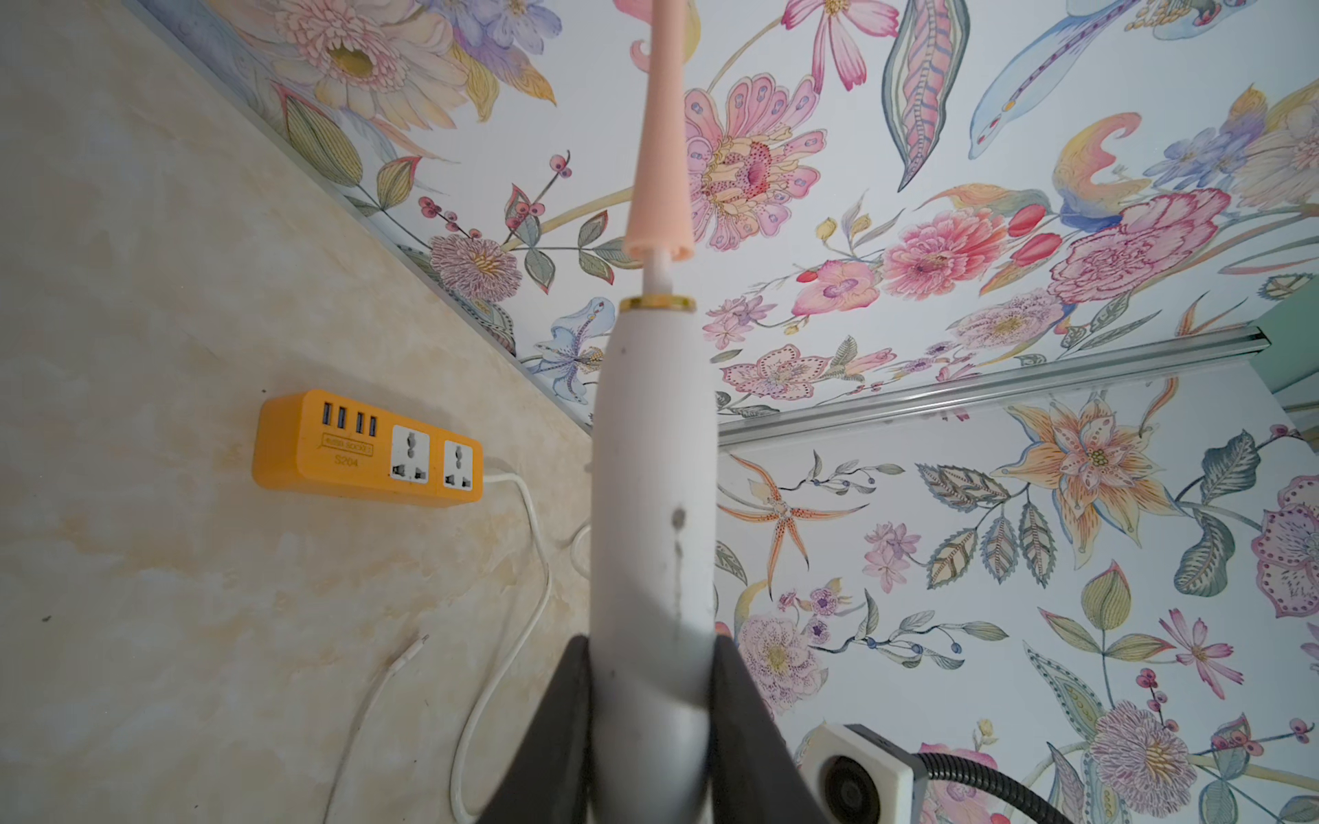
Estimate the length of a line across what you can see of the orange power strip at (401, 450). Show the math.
Physical span ≈ 15.5 cm
Endpoints: (257, 435), (483, 460)
Apparent span = √((483 - 257)² + (460 - 435)²) = 227 px
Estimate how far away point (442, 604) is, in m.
0.365
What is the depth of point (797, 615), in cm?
69.6
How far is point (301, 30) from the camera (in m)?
0.266
